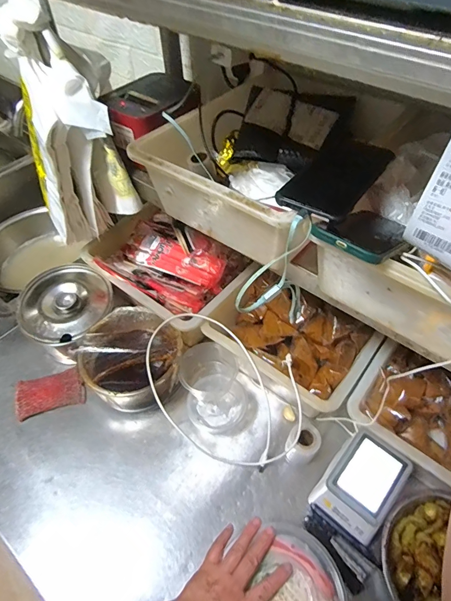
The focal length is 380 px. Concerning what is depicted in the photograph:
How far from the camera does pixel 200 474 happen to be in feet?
2.11

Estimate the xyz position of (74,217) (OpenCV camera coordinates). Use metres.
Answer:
(-0.271, -0.150, 0.689)

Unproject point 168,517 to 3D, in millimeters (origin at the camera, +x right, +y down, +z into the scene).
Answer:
(-88, 334, 609)

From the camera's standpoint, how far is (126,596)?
55.6 centimetres

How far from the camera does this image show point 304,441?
0.63 m

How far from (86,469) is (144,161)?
0.51 metres

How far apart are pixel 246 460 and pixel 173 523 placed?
0.14m

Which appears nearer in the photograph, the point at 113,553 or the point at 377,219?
the point at 377,219

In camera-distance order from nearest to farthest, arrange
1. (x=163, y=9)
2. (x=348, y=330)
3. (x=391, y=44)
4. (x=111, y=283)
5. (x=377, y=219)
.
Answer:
1. (x=391, y=44)
2. (x=163, y=9)
3. (x=377, y=219)
4. (x=348, y=330)
5. (x=111, y=283)

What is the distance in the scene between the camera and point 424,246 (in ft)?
1.14

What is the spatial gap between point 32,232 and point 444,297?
50.67 inches

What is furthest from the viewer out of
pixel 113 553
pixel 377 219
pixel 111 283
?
pixel 111 283

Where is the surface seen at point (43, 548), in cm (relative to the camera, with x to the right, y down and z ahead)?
(-27.0, 36.6, 59.2)

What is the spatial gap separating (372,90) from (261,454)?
0.64 m

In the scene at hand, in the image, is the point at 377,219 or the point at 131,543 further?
the point at 131,543

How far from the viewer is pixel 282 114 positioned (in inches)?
23.69

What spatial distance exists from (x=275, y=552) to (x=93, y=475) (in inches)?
12.59

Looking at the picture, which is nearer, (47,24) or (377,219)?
(377,219)

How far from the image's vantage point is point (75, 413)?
722 millimetres

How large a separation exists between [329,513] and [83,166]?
67.0 cm

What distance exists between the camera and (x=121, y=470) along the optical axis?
0.65m

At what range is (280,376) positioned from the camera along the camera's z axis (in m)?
0.63

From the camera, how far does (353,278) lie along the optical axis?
0.44 m
